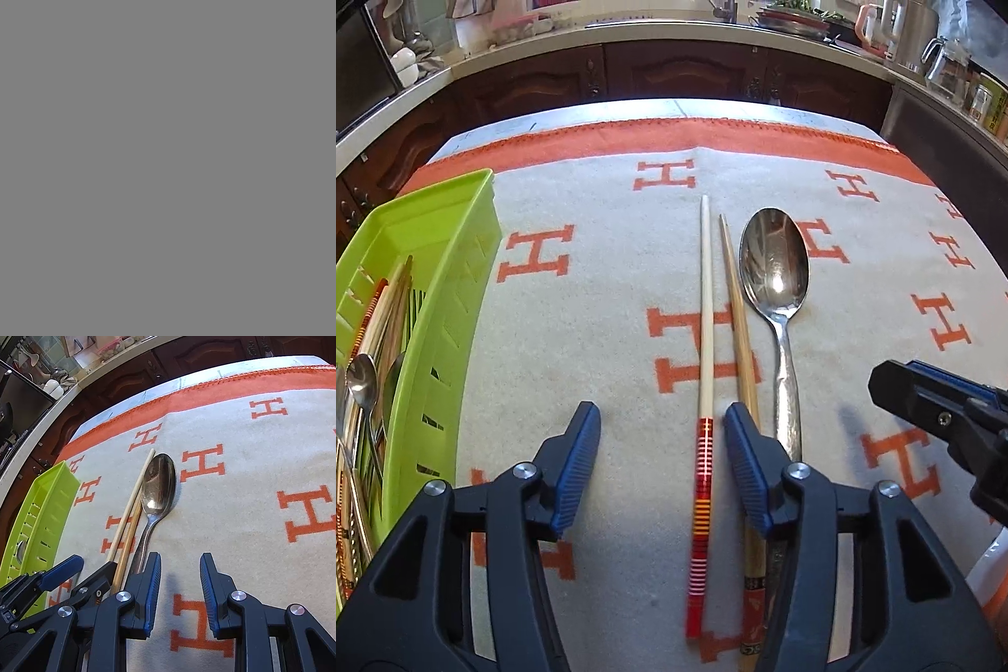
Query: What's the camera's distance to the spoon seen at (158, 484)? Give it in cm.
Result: It's roughly 17.9cm from the lens.
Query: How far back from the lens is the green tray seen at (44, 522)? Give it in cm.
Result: Depth: 22.1cm.
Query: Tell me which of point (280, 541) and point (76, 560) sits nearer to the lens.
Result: Going with point (280, 541).
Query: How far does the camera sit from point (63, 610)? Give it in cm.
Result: I'd say 6.5cm.
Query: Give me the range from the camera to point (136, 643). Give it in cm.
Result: Depth: 12.3cm.
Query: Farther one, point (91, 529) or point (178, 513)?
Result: Point (91, 529), I'd say.
